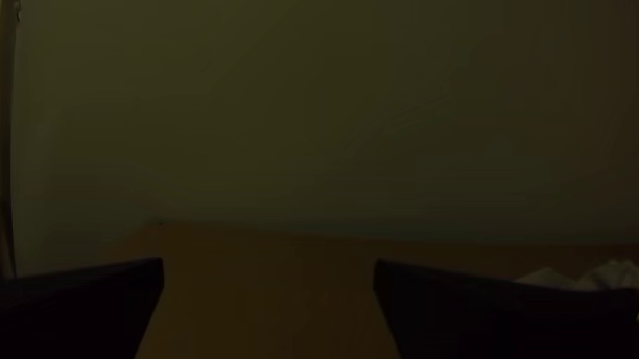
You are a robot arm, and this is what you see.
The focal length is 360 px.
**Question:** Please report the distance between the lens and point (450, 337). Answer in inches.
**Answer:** Approximately 2.7 in

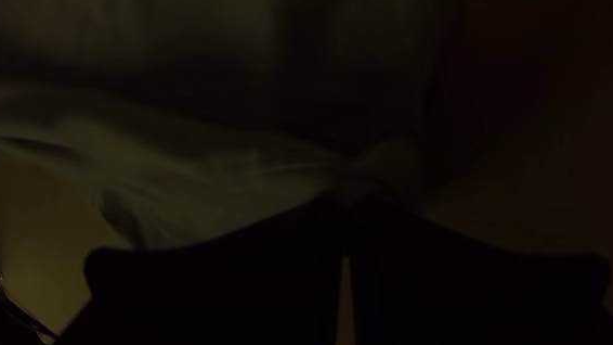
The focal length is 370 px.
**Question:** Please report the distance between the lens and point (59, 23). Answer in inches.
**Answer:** Approximately 8.6 in

